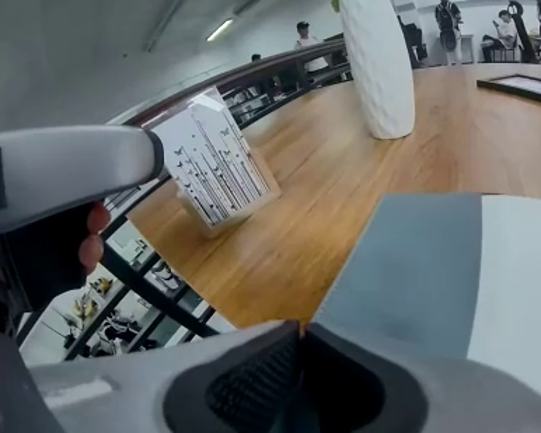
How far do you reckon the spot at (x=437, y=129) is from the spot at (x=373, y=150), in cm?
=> 10.0 centimetres
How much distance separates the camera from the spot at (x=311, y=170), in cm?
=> 27.5 centimetres
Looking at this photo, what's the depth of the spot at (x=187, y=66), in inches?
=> 175.8 inches
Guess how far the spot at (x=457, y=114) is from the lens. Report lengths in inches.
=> 9.0 inches
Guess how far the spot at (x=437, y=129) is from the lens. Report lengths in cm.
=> 22.0 centimetres
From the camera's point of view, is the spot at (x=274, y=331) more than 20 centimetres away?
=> no
